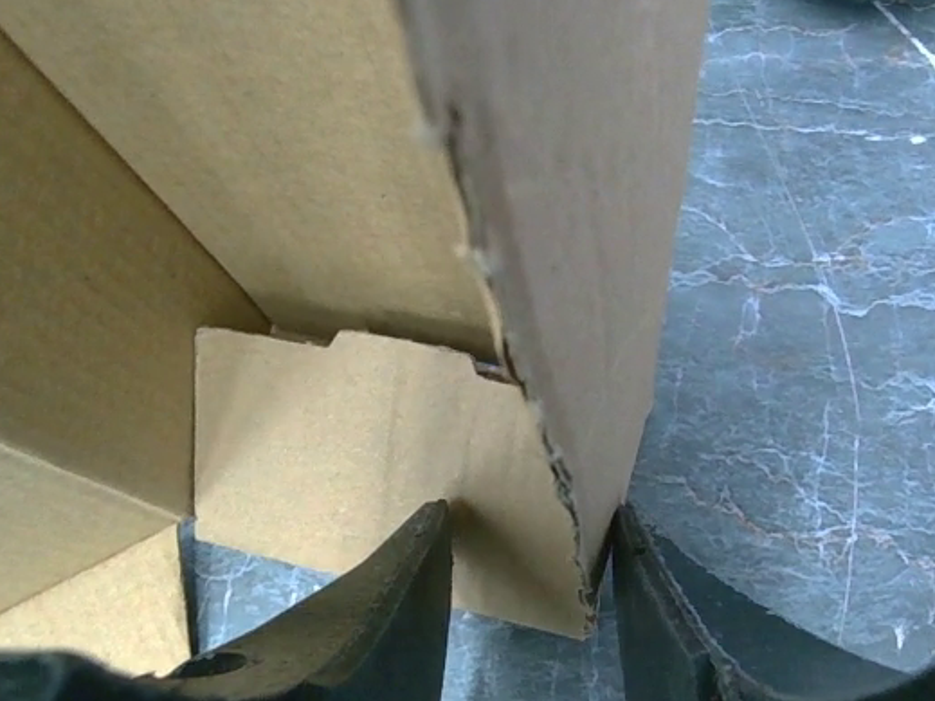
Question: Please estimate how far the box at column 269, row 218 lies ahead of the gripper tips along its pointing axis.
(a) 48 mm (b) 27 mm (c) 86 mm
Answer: b

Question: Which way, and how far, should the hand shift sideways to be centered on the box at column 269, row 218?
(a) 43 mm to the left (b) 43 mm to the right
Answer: a

